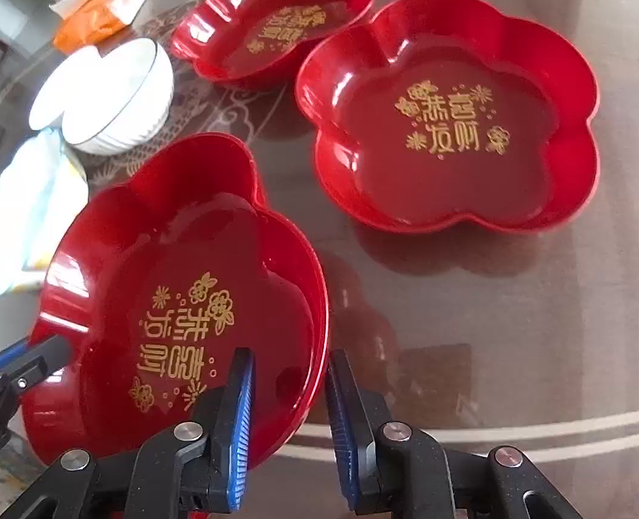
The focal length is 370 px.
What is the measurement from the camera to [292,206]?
0.230 m

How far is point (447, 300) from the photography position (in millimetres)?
187

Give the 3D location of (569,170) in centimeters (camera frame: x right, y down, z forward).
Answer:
(13.3, -4.7, 16.1)

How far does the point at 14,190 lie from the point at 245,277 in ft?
1.183

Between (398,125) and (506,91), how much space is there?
0.255 ft

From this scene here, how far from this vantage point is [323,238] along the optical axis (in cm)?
21.8

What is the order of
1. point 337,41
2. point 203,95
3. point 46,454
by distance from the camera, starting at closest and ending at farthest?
point 46,454
point 337,41
point 203,95

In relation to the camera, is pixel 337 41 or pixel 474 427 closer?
pixel 474 427

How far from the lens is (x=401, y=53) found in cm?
22.7

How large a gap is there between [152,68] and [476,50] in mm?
232

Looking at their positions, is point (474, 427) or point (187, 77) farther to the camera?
point (187, 77)

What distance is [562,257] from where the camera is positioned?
0.563ft

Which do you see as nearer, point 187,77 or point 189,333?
point 189,333

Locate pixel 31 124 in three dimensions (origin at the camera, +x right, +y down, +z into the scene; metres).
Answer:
(-0.312, -0.153, 0.300)

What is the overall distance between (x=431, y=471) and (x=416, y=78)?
23.0 cm

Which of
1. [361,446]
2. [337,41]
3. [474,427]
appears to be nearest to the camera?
[361,446]

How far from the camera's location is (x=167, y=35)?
34.9 centimetres

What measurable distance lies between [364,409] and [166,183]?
0.139 meters

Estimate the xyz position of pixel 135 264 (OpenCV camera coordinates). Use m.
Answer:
(-0.097, 0.003, 0.180)

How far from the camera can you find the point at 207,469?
6.8cm

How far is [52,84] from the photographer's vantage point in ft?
1.050

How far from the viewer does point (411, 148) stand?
20.9cm

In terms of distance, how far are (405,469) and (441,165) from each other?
0.173 metres
